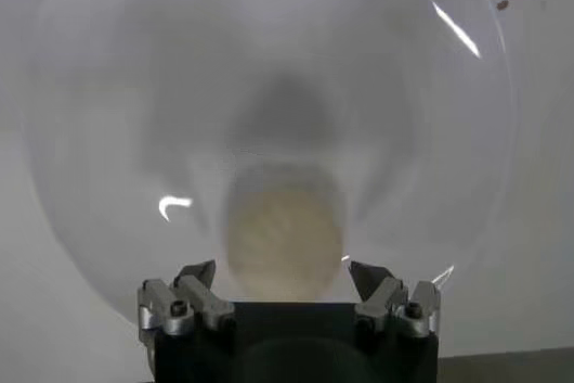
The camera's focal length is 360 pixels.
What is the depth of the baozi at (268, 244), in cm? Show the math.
Real size ≈ 8.6 cm
Endpoints: (227, 244), (341, 244)
Size in the image = 341 - 227 = 114 px
Distance = focal length × real size / size in the image = 360 × 8.6 / 114 = 27.2 cm
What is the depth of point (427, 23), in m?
0.241
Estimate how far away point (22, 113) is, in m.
0.236
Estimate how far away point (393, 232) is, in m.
0.273
